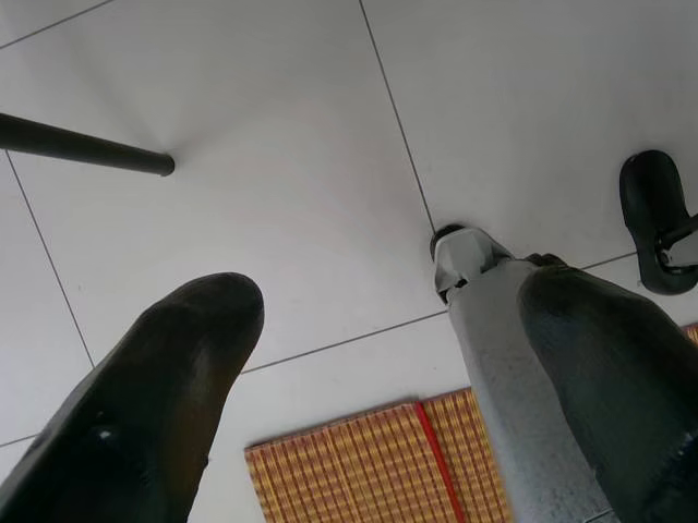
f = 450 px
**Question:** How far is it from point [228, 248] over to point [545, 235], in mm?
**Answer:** 435 mm

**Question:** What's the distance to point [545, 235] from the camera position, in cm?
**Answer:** 58.6 cm

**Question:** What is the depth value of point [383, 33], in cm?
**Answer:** 57.5 cm

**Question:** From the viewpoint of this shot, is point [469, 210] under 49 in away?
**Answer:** Yes

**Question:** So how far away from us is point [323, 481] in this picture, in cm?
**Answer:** 64.1 cm

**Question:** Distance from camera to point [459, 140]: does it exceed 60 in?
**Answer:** No

